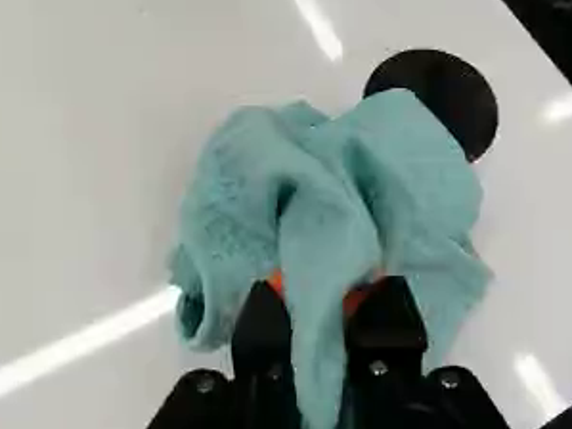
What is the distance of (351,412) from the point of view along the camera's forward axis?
125 mm

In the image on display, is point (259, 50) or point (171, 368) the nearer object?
point (171, 368)

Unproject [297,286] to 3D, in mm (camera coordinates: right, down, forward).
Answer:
(4, 23, 147)

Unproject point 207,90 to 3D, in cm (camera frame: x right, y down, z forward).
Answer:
(-5.0, -8.0, 29.9)

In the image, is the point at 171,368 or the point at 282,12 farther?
the point at 282,12

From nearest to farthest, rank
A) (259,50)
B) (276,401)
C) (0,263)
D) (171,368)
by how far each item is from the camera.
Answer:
(276,401)
(171,368)
(0,263)
(259,50)

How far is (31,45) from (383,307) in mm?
298

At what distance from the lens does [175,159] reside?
0.285 m

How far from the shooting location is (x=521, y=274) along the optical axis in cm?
25.3

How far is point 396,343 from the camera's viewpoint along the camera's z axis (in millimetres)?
130

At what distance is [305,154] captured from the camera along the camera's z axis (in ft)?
0.553

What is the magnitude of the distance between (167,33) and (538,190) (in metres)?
0.263

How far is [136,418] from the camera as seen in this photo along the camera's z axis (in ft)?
0.793

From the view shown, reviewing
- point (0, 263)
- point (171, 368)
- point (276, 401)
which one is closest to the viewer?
point (276, 401)

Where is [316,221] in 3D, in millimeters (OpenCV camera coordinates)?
(11, 2, 157)

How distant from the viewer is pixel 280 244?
161mm

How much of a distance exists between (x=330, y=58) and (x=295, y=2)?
0.172ft

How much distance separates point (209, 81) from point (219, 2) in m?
0.065

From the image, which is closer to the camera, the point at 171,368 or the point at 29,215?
the point at 171,368

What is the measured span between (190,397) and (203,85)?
0.220 metres

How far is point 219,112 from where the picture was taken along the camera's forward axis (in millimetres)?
293

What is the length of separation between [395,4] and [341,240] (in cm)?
23.5

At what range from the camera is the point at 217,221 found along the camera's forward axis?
17.9cm
